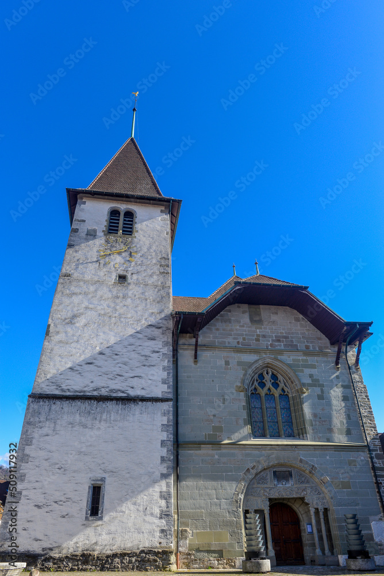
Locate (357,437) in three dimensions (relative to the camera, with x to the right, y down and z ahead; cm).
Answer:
(521, 471, 1202)

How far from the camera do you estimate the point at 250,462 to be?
1102 centimetres

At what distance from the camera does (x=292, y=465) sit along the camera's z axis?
11.3m

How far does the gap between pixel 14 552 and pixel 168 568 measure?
364cm

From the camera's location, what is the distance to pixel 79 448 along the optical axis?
33.6 ft

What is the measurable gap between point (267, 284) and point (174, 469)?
6385 millimetres

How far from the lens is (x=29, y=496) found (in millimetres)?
9523

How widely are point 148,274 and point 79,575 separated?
29.0 ft

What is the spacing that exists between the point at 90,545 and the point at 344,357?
9.59 meters

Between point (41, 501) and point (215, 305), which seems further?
point (215, 305)

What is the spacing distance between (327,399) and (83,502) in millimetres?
7936

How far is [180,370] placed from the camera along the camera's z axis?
39.6 feet

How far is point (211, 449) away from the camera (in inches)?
432

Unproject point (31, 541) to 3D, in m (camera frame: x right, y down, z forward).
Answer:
(-3.82, 6.03, 9.09)

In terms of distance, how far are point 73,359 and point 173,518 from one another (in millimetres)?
5216

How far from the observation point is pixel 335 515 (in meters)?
10.8

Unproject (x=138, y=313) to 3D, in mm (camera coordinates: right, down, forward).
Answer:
(-1807, 850, 12945)

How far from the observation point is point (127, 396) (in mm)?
11125

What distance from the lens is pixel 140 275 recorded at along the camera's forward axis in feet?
45.5

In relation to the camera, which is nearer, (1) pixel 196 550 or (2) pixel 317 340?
(1) pixel 196 550

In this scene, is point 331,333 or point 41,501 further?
point 331,333
